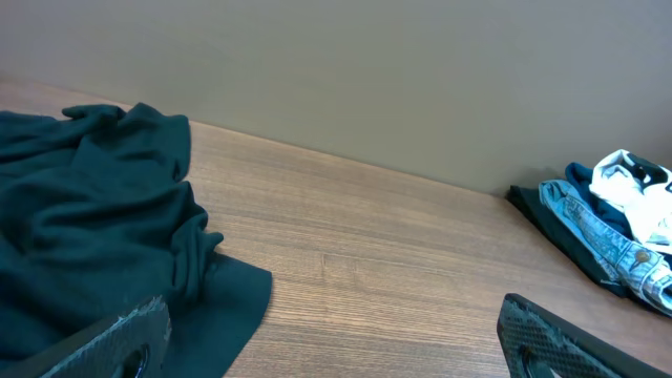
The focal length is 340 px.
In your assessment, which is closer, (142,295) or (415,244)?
(142,295)

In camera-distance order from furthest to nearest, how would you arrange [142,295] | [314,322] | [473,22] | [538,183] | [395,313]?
[538,183], [473,22], [395,313], [314,322], [142,295]

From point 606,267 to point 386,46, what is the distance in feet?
1.612

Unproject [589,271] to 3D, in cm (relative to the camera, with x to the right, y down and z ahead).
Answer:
(40.5, 13.1, 53.9)

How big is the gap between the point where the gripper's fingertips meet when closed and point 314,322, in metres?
0.227

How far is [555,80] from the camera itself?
588mm

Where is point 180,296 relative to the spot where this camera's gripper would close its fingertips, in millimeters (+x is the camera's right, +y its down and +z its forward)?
(-107, 40, 138)

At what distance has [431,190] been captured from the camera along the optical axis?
641 mm

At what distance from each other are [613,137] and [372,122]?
484 millimetres

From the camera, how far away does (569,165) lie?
2.164 ft

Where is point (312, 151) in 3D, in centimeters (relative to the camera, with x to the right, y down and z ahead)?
(-4.4, -6.9, 62.4)

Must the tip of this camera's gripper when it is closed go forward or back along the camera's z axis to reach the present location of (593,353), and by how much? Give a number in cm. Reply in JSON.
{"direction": "back", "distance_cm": 3.3}

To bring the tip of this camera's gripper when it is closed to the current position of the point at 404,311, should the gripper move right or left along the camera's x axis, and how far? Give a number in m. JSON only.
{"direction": "right", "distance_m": 0.072}

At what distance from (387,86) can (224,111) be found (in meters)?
0.280

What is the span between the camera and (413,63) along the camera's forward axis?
55.4 cm

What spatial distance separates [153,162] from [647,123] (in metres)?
0.856

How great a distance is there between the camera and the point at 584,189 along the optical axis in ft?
2.030

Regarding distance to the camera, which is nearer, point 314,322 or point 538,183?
point 314,322

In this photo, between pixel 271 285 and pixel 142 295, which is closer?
pixel 142 295

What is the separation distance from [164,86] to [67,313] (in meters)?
0.441

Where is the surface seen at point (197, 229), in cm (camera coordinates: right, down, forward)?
(-11.5, 3.3, 28.3)

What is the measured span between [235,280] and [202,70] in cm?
38.9

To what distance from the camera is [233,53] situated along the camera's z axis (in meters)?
0.526

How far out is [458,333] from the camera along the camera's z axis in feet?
1.146

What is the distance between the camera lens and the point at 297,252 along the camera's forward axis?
0.379 meters

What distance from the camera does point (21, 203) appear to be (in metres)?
0.240

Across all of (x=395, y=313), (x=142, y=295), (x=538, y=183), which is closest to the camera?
(x=142, y=295)
